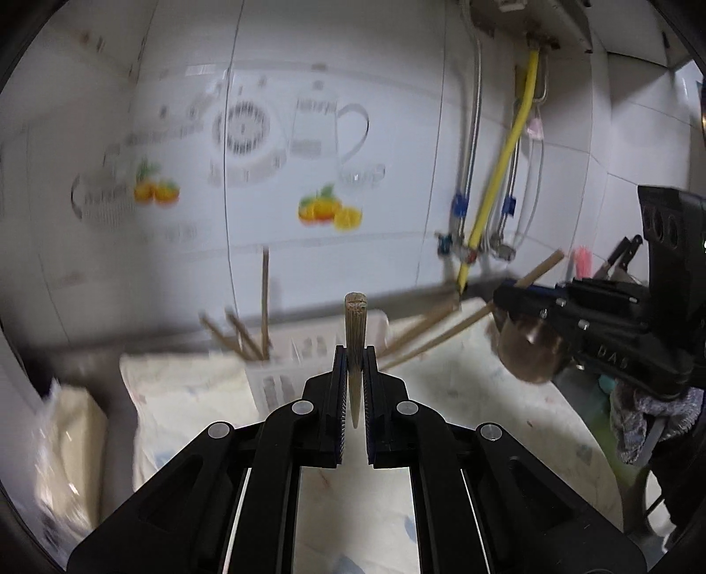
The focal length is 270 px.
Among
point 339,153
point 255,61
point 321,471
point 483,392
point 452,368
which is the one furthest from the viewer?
point 452,368

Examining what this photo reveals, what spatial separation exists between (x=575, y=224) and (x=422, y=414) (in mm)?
641

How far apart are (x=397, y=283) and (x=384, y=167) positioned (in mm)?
215

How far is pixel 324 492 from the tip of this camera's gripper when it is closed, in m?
0.263

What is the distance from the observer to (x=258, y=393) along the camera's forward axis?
29.8 centimetres

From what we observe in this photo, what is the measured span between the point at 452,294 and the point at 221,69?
575 mm

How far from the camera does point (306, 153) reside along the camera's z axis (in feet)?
1.069

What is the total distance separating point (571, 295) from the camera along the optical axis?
16.0cm

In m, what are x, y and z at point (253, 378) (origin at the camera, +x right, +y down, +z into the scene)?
(-0.116, 0.106, 0.282)

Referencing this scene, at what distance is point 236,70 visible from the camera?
0.230 meters

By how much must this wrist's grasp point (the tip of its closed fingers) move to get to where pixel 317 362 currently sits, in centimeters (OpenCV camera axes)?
(-4.3, 5.2, 16.5)

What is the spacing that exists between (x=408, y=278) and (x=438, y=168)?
0.211 meters

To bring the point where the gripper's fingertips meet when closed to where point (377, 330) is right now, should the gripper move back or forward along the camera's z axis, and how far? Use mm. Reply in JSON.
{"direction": "forward", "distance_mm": 258}

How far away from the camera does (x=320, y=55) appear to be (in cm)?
26.2

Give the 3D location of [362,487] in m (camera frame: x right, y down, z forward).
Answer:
(0.008, 0.257, 0.276)

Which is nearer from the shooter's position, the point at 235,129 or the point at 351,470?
the point at 235,129

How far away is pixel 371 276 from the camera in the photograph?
46.9 cm

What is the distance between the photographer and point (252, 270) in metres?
0.368

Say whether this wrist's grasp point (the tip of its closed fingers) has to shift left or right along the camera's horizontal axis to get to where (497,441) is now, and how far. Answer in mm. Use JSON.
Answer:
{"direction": "right", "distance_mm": 41}

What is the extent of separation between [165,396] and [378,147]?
1.645 feet

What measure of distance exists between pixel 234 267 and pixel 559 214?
2.223 ft

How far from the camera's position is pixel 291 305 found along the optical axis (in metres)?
0.423

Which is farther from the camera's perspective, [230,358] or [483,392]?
[483,392]

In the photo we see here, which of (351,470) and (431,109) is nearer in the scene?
(351,470)

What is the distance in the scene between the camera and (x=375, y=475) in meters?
0.294

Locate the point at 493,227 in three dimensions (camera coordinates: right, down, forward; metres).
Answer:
(0.298, -0.124, 0.524)

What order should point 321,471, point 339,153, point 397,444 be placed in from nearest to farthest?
point 397,444 → point 321,471 → point 339,153
